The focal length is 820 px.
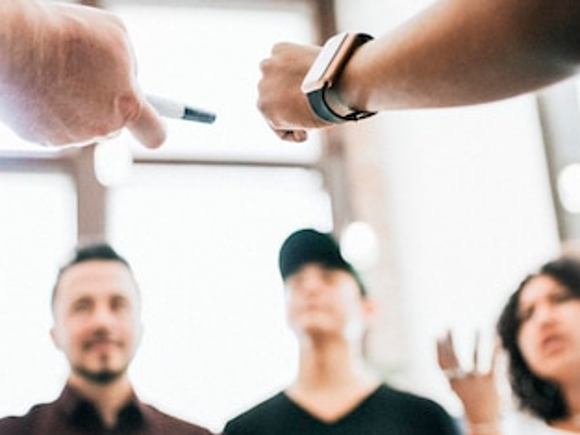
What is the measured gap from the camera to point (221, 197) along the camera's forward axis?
4.18 m

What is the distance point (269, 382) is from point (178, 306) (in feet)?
1.83

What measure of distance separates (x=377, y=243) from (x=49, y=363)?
1.69m

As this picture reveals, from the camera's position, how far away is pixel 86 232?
12.6ft

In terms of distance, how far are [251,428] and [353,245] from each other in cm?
160

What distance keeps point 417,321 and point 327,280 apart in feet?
5.63

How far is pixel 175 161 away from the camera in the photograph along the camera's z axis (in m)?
4.13

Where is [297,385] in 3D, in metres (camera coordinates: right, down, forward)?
(0.02, 0.46, 2.25)

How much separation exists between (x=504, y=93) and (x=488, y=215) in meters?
2.90

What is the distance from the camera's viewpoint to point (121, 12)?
4.49 meters

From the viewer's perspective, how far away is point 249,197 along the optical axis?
13.9 feet

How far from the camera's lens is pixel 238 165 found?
421cm

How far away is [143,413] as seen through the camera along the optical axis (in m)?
1.99

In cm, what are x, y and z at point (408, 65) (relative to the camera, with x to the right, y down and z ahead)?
(14, -18, 102)

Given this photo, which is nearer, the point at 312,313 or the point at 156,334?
the point at 312,313

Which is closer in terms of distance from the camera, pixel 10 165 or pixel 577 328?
pixel 577 328

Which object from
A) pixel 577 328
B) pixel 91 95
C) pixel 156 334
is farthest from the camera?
pixel 156 334

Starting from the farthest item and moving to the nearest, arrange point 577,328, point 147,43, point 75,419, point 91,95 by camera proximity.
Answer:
point 147,43
point 577,328
point 75,419
point 91,95

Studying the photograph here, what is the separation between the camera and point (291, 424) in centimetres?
209

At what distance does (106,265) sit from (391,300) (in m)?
2.18

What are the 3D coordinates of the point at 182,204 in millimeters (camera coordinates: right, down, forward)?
(-537, -64, 4085)

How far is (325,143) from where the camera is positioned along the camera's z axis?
174 inches

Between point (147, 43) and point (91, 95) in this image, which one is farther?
point (147, 43)
